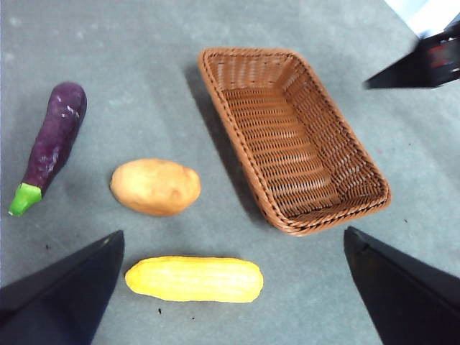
1. Must the eggplant go left or right to be in the horizontal centre of the picture?
Right.
2. What lateral direction should the gripper take to retreat from the basket at (313, 179)?
Left.
3. The basket at (313, 179) is the goal; which way does the corn move relative to the camera: farther or closer?
Farther.
4. If the potato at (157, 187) were slid to the corn, which way would it move in the image, down or up?
Down.
5. Toward which side of the frame must the eggplant be moved to get to the potato? Say left or right.
Right.
